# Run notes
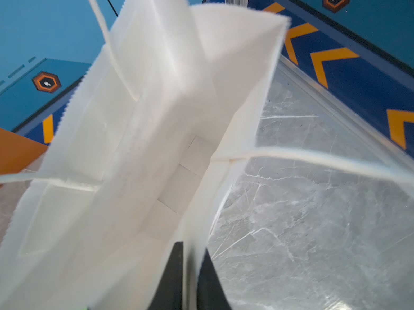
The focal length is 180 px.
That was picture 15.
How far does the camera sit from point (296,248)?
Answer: About 30.2 cm
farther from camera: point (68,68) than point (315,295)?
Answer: Yep
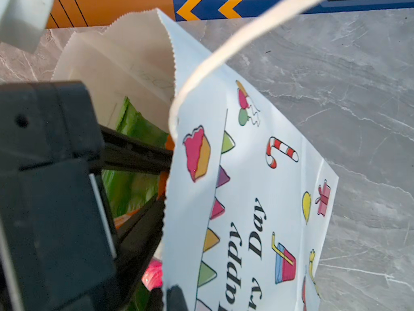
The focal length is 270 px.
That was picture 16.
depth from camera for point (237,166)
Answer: About 15.0 cm
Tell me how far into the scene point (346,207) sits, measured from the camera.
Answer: About 39.0 cm
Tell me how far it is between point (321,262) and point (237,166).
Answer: About 27.2 cm
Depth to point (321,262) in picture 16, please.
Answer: About 36.5 cm
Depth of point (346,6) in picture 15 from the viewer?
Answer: About 29.4 cm
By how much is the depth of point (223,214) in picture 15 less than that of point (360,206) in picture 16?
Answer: 6.5 cm
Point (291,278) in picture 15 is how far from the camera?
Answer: About 29.2 cm
